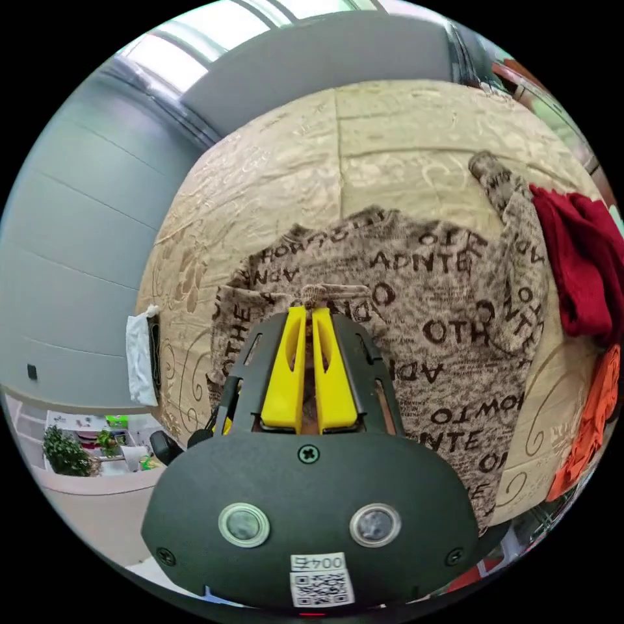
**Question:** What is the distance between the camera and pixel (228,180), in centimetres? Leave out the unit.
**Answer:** 64.8

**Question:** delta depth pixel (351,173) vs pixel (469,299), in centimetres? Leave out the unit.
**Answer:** 14.7

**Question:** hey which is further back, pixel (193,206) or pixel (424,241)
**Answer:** pixel (193,206)

